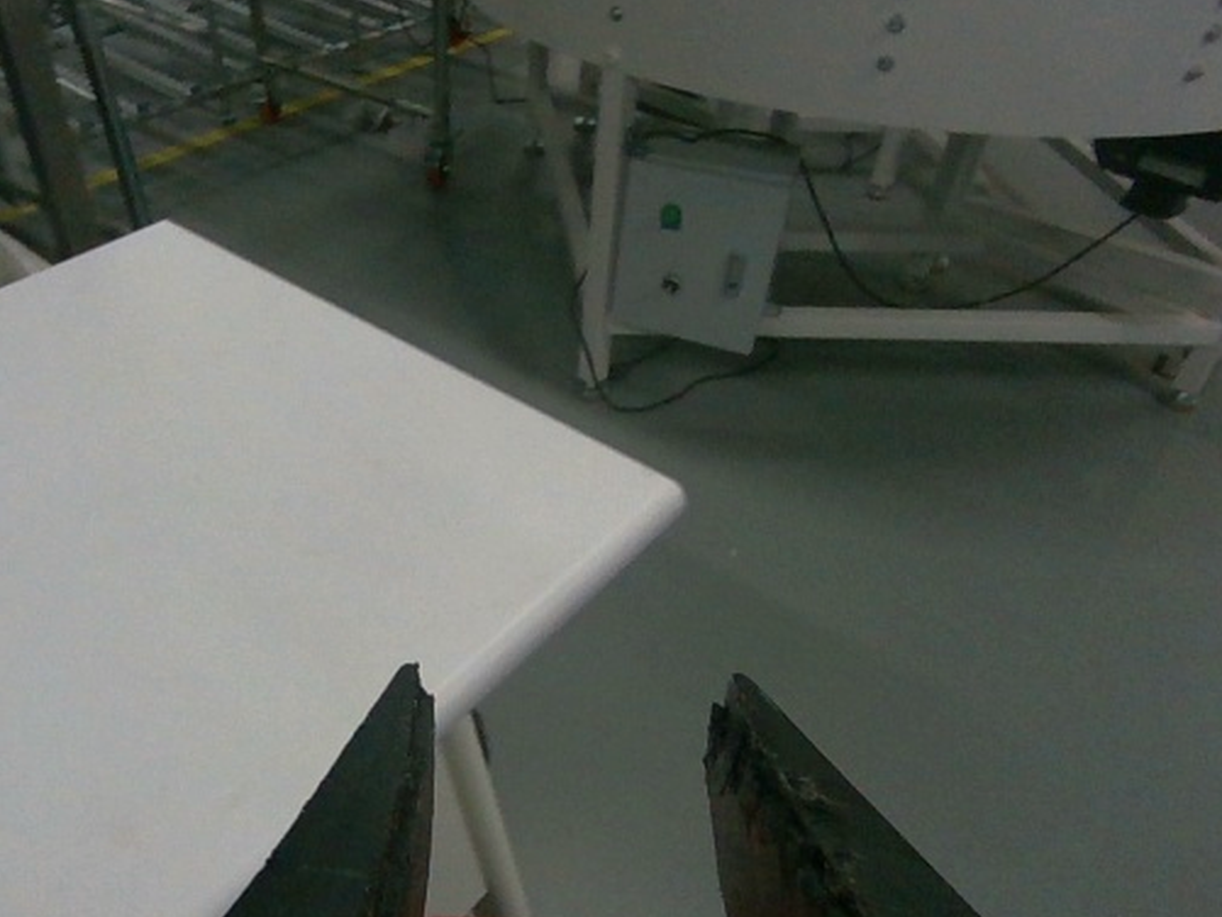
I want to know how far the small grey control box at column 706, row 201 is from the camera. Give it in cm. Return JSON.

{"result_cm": 150.8}

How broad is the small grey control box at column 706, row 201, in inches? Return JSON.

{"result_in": 9.5}

